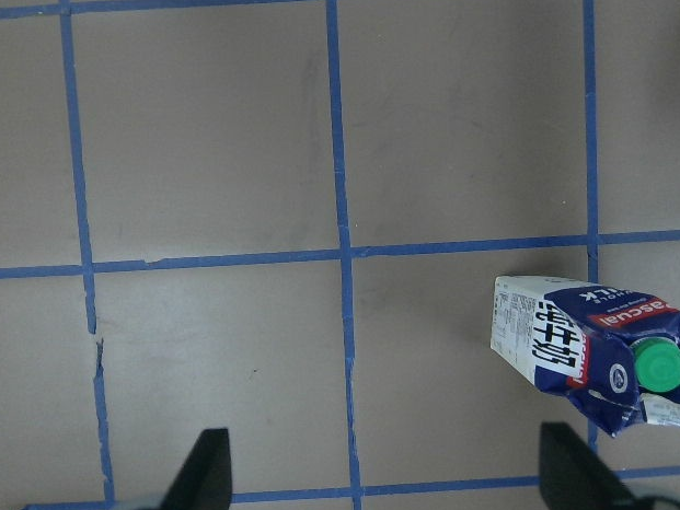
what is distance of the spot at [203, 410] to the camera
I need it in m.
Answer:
0.50 m
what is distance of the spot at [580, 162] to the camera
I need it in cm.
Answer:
48 cm
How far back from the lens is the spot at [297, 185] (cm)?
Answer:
48 cm
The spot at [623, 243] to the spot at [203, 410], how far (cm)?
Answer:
44 cm
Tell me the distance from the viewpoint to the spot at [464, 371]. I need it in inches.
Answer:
20 in
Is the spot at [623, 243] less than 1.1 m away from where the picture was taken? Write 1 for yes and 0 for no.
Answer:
1
